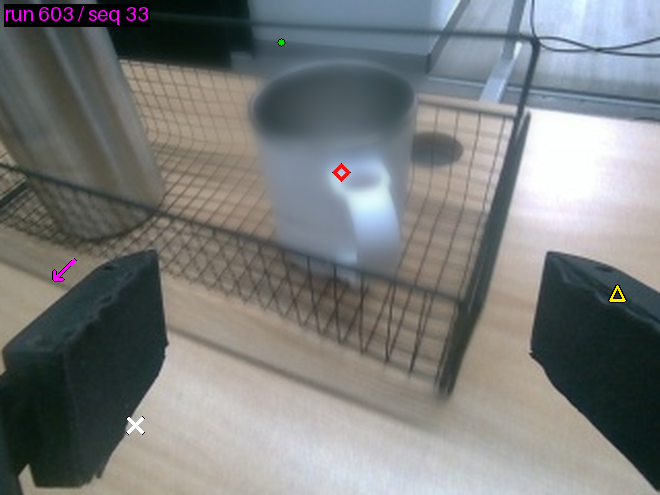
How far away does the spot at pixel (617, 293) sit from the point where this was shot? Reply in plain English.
Somewhere near 7.7 centimetres.

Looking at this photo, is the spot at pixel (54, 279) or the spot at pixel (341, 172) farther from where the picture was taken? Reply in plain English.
The farther one is the spot at pixel (54, 279).

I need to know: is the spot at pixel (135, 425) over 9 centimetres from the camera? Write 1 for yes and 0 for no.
1

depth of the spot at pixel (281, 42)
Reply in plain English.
It's about 189.4 centimetres away.

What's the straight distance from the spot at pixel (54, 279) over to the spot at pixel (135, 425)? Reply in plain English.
I get 13.4 centimetres.

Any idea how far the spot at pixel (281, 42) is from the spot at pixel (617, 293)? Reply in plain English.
About 203.5 centimetres apart.

